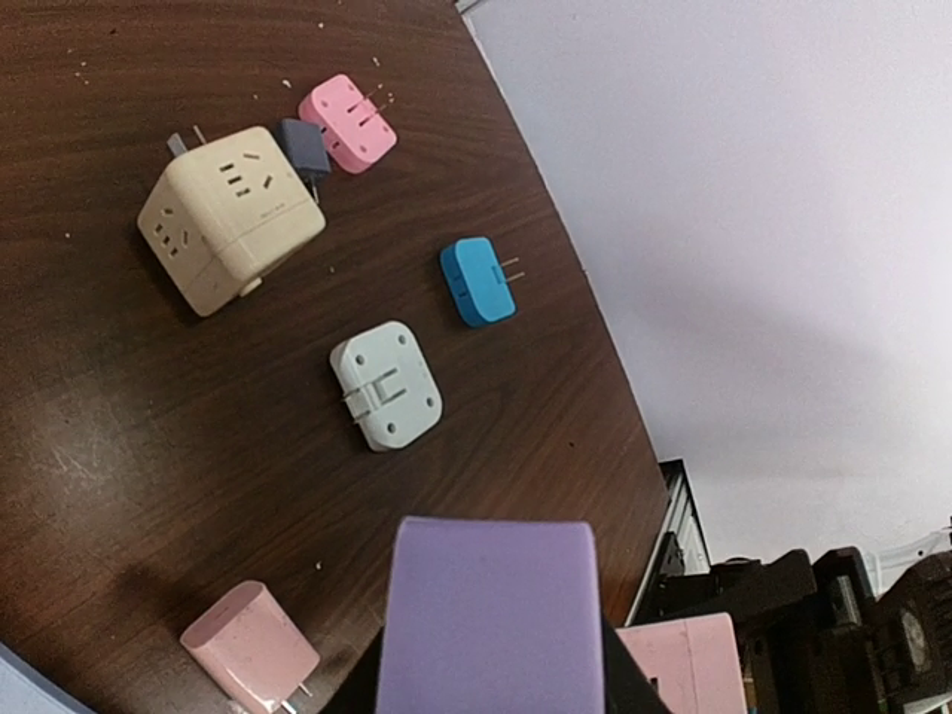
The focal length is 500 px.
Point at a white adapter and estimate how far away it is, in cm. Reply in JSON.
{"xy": [229, 208], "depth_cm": 16.6}
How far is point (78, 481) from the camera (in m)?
0.144
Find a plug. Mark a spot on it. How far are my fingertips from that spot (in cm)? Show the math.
Where the fingertips would meet: at (494, 630), depth: about 9.3 cm
Plug: at (473, 274), depth: about 36.0 cm
Ahead = object depth - fingertip depth = 36.0 - 9.3 = 26.7 cm
Right of the fingertips: about -1.2 cm
Down from the fingertips: about -12.3 cm
Distance = sqrt(ahead^2 + right^2 + down^2) = sqrt(26.7^2 + (-1.2)^2 + (-12.3)^2) = 29.4 cm
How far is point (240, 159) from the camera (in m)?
0.173
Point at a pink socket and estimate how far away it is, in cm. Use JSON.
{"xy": [359, 134], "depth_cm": 29.6}
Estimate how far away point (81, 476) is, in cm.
14.5
